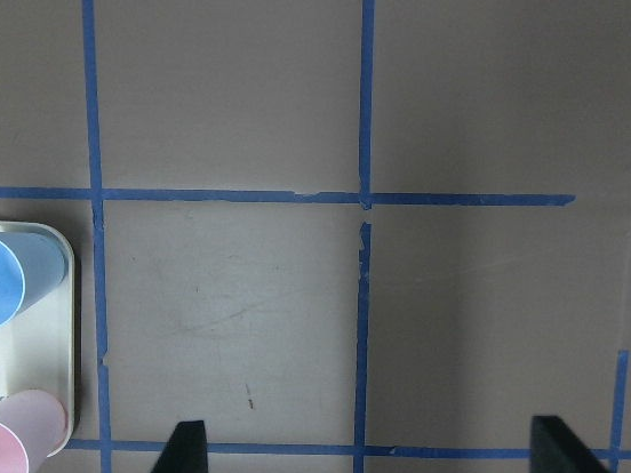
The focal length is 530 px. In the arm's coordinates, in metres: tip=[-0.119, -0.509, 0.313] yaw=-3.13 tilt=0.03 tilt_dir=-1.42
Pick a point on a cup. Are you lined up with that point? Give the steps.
Cup: pixel (36, 432)
Where the gripper would land: (342, 272)
Offset right in the picture ≈ -0.257 m
Offset up in the picture ≈ -0.120 m
Picture right, in the arm's axes = (cos(yaw), sin(yaw)) = (cos(-3.13), sin(-3.13)) = (-1.000, -0.012)
Picture up, in the arm's axes = (-sin(yaw), cos(yaw)) = (0.012, -1.000)
Move = offset right × picture right + offset up × picture up = -0.257 × (-1.000, -0.012) + (-0.120) × (0.012, -1.000) = (0.256, 0.123) m
Goal = tip + move = (-0.119, -0.509) + (0.256, 0.123) = (0.137, -0.386) m
Distance to move = √(0.256² + 0.123²) = 0.284 m
Lined up (within 0.02 m)? 0.284 ≥ 0.02, so no
